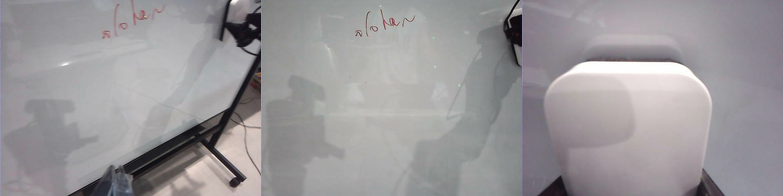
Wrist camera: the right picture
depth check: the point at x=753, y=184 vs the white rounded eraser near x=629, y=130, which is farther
The point at x=753, y=184.
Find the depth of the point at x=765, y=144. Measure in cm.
12.6 cm.
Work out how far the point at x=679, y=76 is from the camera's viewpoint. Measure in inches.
2.5 in.
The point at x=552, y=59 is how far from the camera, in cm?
8.5 cm.
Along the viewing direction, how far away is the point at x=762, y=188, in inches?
6.0 in.
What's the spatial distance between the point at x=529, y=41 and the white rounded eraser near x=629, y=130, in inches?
2.3 in.
